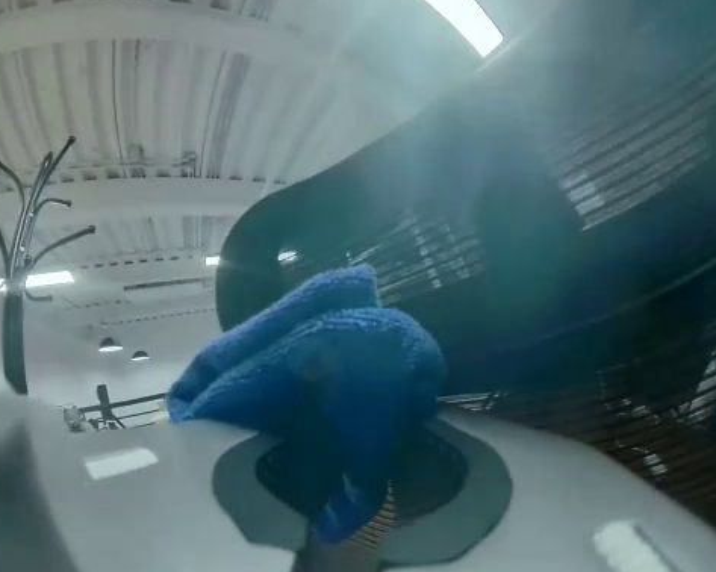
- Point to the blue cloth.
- 311,366
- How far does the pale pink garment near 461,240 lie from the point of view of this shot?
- Pale pink garment not found
